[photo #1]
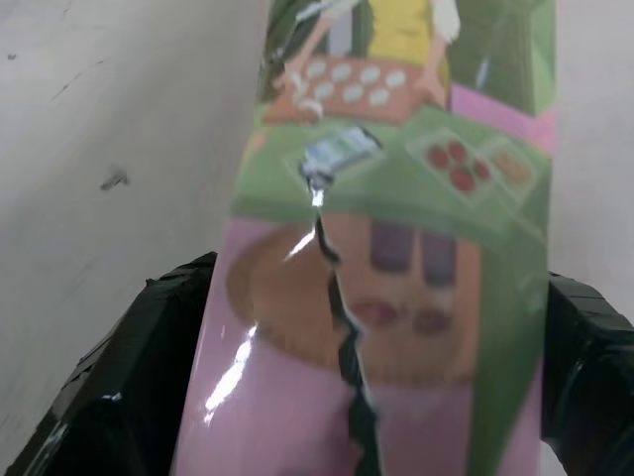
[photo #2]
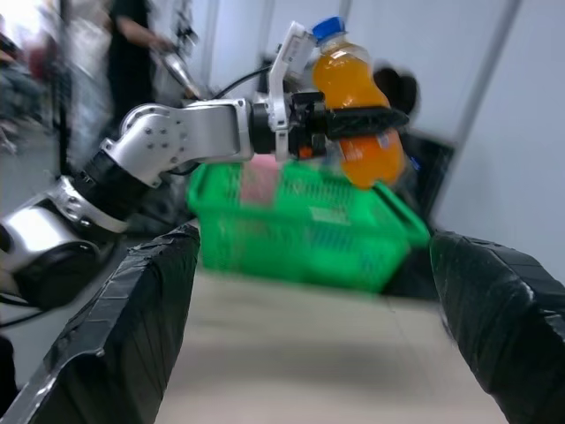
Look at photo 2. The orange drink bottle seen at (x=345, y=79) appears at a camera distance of 12.8 inches.
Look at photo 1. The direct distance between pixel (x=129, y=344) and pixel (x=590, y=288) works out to 3.2 inches.
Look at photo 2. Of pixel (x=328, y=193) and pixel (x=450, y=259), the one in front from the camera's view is pixel (x=450, y=259).
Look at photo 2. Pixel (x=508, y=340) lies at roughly 2.7 inches from the camera.
